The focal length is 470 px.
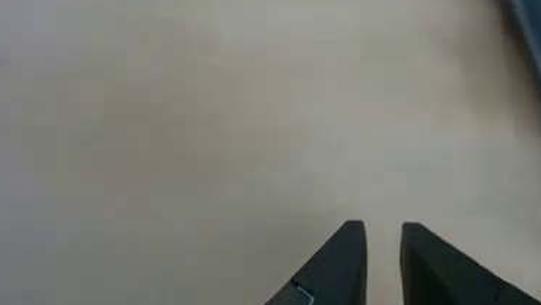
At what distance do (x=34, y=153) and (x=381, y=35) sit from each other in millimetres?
88

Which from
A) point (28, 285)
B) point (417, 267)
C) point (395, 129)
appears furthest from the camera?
point (395, 129)

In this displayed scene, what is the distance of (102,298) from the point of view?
10.9 centimetres

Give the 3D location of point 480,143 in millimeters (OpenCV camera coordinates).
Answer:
(62, -3, 132)

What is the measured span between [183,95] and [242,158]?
0.02 m

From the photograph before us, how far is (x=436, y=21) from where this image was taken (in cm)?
13.1

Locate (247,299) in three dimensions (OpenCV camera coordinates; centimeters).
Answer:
(-0.5, 3.6, 11.6)

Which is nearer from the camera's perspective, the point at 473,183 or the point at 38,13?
the point at 38,13

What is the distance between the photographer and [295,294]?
7.0 centimetres

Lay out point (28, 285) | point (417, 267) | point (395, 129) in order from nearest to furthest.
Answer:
point (417, 267), point (28, 285), point (395, 129)

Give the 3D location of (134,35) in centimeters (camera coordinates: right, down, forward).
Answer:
(-3.0, -2.7, 11.3)

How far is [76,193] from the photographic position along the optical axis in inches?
4.30

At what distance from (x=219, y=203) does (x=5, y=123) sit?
0.155ft

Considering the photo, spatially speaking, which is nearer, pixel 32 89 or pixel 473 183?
pixel 32 89

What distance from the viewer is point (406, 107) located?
127 millimetres

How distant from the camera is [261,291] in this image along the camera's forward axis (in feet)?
0.38

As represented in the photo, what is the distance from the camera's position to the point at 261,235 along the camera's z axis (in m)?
0.12

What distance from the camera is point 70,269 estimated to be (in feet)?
0.35

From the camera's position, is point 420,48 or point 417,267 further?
point 420,48

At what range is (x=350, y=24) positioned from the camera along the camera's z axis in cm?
12.5

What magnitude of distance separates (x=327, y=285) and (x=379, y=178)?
58mm

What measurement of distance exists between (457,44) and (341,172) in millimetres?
52
